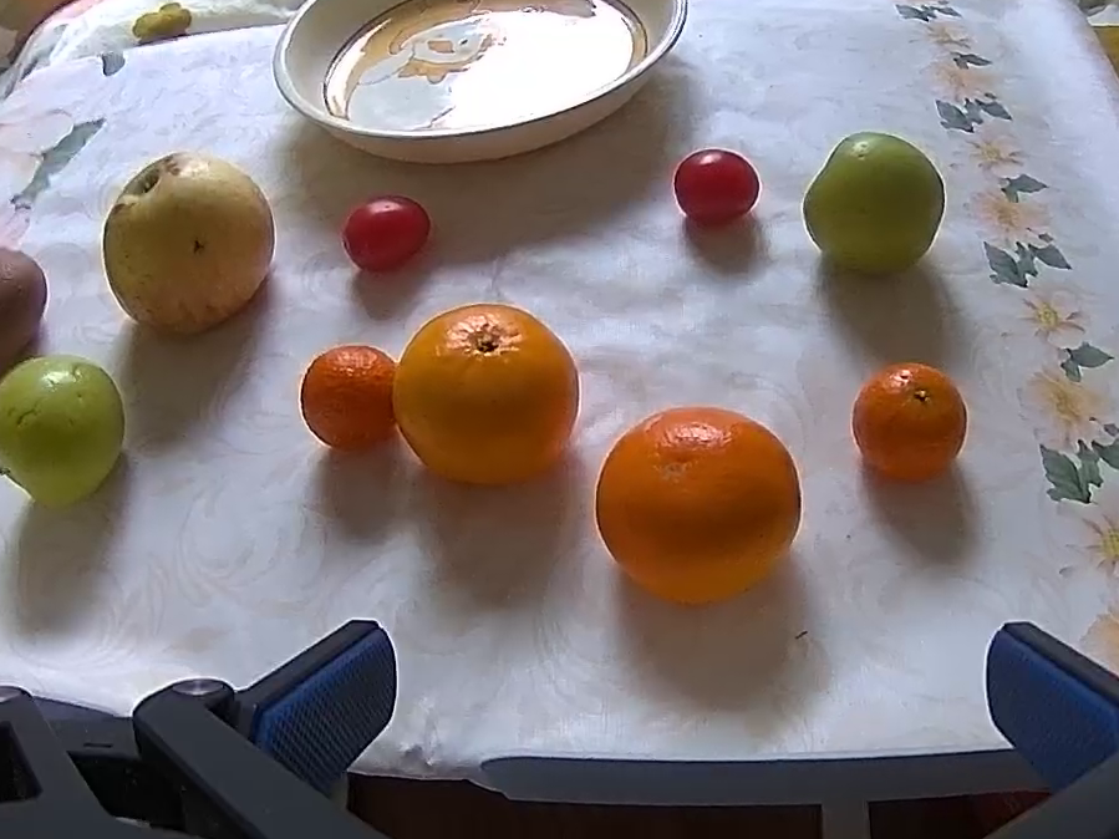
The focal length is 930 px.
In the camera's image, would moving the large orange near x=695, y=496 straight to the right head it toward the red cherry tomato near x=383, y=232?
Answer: no
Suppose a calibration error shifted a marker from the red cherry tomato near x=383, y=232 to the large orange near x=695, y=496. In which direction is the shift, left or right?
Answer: right
